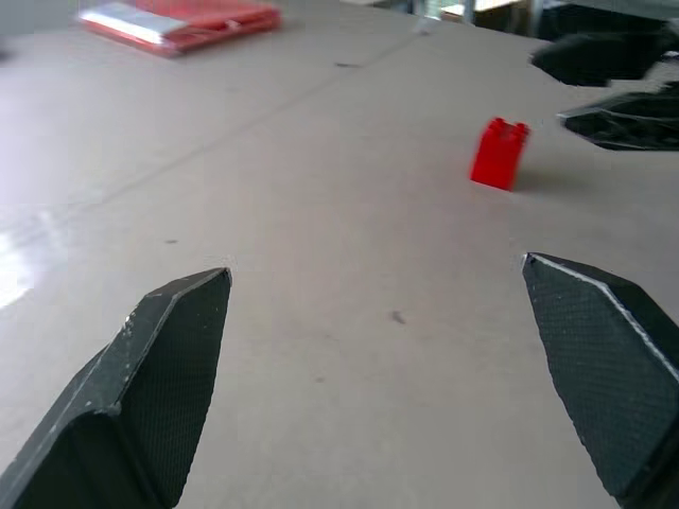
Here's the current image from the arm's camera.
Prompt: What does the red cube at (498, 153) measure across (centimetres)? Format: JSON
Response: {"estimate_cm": 3.1}

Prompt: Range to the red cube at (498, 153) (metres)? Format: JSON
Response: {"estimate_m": 0.300}

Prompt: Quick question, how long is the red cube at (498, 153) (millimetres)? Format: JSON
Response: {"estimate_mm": 48}

